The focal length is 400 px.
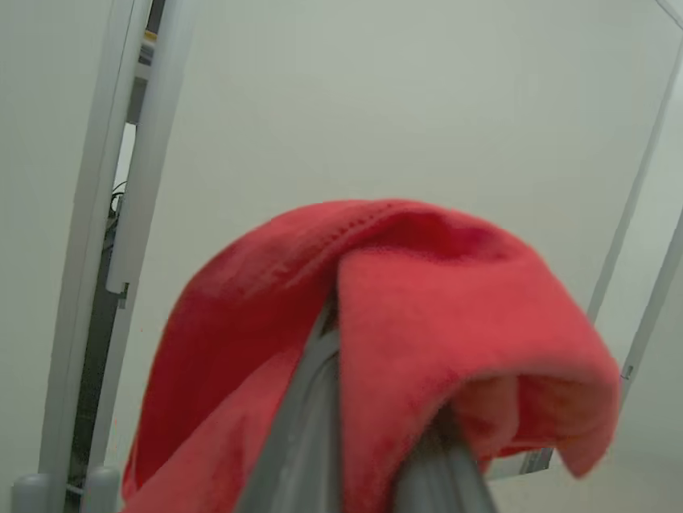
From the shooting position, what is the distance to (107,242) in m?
0.473

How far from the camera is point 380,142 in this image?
1.907 feet

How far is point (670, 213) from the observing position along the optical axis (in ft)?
2.567

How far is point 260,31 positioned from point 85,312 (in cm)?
39.1

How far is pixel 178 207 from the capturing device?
0.492 m

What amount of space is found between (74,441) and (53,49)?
46.7 centimetres

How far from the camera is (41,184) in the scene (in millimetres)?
425

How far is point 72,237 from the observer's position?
0.453 metres

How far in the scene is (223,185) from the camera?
507 mm

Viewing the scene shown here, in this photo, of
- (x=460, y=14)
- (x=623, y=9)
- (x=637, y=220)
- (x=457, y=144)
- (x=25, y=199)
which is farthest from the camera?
(x=637, y=220)

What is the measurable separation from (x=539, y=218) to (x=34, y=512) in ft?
3.125

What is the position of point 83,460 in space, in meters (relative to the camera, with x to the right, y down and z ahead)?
(-0.344, 0.271, 0.534)

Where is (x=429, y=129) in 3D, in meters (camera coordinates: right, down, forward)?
(0.138, -0.199, 0.612)

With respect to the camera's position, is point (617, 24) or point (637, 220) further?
point (637, 220)

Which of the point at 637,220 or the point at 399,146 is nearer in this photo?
the point at 399,146

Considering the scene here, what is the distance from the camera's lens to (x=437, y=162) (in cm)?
63.9

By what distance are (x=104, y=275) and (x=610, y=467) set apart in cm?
79.8

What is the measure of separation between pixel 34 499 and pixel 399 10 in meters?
0.797

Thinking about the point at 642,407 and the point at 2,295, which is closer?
the point at 2,295

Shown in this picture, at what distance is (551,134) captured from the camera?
2.420 ft

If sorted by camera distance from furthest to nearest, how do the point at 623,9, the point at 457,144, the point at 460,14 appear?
the point at 623,9
the point at 457,144
the point at 460,14

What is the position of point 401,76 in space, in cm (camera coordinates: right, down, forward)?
(8.5, -25.8, 56.3)

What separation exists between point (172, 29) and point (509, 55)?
19.97 inches
